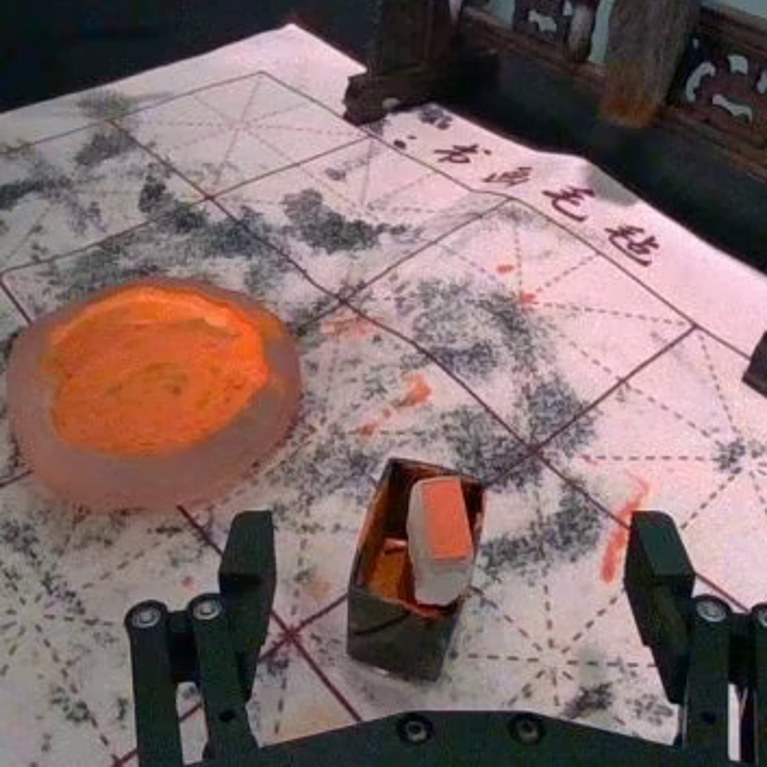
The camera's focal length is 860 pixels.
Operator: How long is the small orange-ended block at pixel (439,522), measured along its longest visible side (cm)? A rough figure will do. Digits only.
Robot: 3
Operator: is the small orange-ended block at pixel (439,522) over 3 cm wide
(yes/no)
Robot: No.
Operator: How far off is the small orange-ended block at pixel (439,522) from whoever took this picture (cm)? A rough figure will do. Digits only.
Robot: 18
